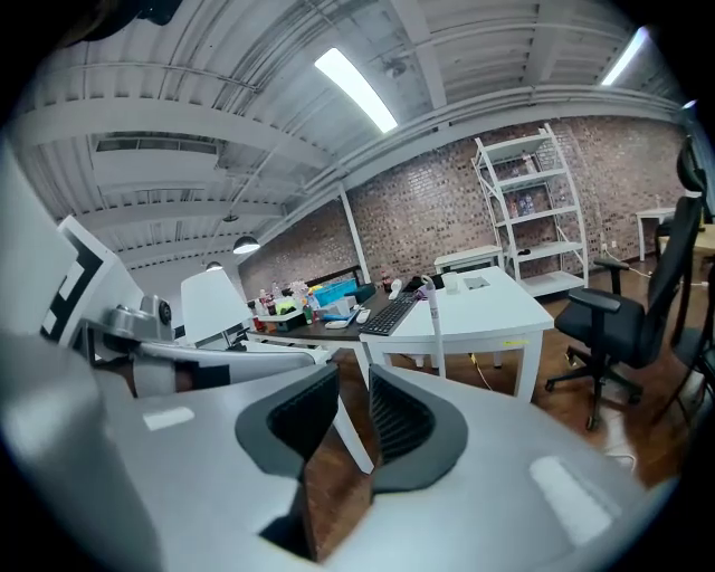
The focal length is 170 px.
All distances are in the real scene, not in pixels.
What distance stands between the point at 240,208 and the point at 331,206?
6.033 ft

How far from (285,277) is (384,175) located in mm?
3332

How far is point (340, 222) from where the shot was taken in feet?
10.158

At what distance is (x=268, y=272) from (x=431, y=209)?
4.386m

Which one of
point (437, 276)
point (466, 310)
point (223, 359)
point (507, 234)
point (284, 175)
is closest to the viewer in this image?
point (223, 359)

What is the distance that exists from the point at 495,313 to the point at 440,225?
221.7 cm

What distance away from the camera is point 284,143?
5.619ft

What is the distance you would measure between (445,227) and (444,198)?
0.428 m

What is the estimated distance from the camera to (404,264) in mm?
2631

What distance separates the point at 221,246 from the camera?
4.028m

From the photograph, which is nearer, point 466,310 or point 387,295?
point 466,310

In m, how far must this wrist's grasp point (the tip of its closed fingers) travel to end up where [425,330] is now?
0.459

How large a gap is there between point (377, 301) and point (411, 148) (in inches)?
100.71

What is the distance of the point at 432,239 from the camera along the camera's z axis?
234.5 centimetres

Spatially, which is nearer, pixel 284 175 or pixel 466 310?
pixel 466 310

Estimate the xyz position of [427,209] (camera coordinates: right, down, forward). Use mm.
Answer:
(1085, -1079, 2288)

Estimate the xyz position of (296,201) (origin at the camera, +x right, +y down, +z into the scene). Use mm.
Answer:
(-1313, -1816, 3501)

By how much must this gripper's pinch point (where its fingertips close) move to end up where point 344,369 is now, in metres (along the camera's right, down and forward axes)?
(-0.096, 0.853, 1.516)

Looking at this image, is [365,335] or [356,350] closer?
[365,335]

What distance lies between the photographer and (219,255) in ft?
14.257

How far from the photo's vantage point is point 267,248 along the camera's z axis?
14.471 ft

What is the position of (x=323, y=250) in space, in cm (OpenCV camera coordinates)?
(-64.9, -64.3, 343.6)

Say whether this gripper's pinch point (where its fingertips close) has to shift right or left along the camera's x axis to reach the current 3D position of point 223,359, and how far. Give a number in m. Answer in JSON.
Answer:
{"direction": "left", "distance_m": 0.057}

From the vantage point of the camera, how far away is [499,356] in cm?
95.0

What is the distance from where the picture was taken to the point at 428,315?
58.6 centimetres

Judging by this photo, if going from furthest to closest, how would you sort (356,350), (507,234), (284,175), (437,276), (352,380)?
(284,175), (507,234), (352,380), (437,276), (356,350)

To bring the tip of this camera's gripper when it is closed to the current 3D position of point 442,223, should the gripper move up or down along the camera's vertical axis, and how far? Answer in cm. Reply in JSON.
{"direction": "up", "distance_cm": 89.6}
